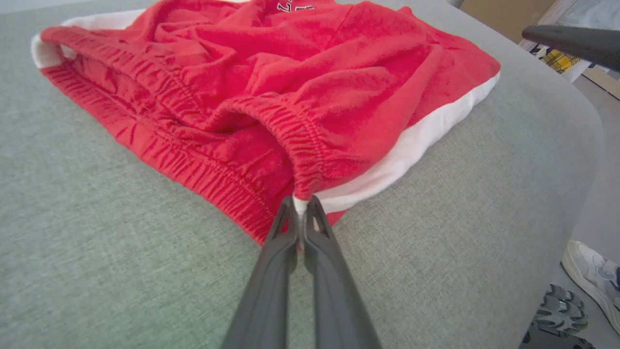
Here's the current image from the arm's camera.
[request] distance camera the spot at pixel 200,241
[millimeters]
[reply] ~112 mm
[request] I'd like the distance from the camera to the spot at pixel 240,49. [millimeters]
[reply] ~171 mm
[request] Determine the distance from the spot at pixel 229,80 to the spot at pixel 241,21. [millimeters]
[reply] ~71 mm
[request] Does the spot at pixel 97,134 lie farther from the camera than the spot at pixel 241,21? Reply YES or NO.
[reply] NO
